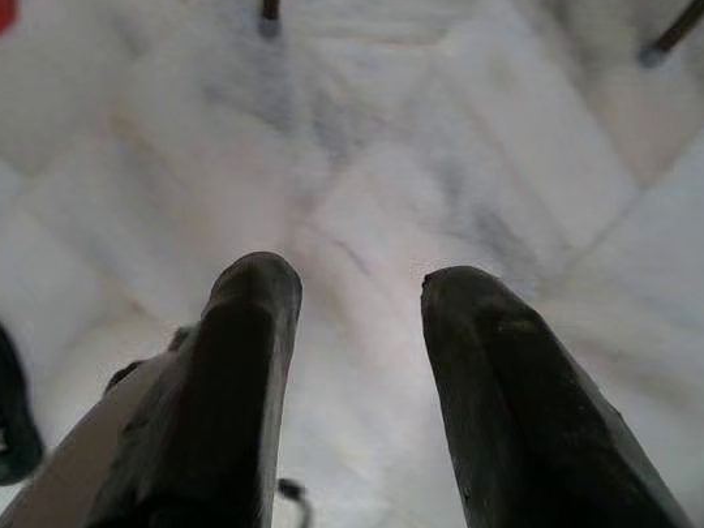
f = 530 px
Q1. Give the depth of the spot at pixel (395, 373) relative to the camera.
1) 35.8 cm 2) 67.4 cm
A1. 2

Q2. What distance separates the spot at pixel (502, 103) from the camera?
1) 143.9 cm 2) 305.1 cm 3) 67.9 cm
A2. 3

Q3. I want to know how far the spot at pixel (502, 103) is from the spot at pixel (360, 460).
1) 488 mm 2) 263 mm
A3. 1

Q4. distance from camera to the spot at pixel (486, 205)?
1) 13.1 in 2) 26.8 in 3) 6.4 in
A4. 2

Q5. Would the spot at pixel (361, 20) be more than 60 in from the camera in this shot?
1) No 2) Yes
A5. 1

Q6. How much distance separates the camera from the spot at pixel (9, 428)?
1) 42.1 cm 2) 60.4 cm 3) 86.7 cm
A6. 2

